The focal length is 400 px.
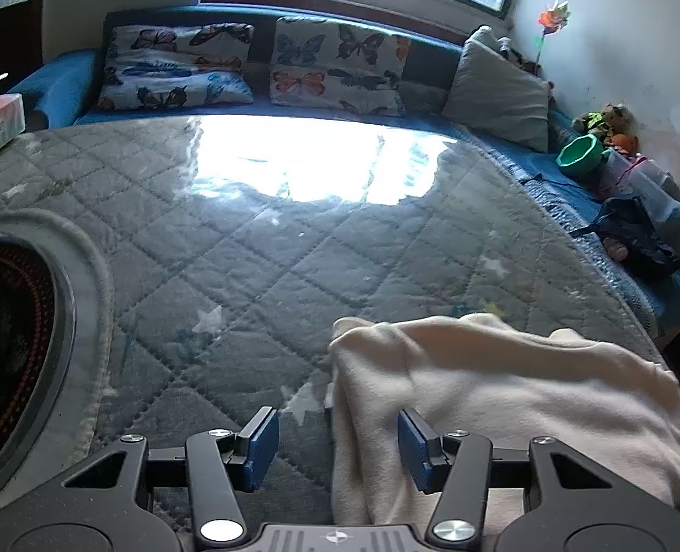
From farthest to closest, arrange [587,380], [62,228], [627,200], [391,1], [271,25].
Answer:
[391,1] > [271,25] > [627,200] > [62,228] > [587,380]

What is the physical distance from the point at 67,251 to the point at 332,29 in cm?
165.9

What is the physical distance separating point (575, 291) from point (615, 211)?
119.9 centimetres

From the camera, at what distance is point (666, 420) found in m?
0.203

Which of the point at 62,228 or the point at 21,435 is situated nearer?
the point at 21,435

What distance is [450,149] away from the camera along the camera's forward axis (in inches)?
20.61

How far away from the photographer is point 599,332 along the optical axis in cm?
30.0

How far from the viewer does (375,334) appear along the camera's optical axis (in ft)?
0.644

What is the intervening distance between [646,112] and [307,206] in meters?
2.110

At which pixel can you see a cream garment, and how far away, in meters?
(497, 399), 0.189 meters

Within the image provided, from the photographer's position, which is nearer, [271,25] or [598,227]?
[598,227]

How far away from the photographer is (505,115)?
180.9 centimetres

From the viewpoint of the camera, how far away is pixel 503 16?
233.3cm

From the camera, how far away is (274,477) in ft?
0.523

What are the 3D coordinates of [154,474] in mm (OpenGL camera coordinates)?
(-48, -50, -85)

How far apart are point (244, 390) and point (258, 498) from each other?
5.9 centimetres

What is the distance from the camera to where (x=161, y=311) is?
22.0cm

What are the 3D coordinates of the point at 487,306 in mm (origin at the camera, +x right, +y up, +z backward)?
(112, -22, -288)

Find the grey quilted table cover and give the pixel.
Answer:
[228,276]
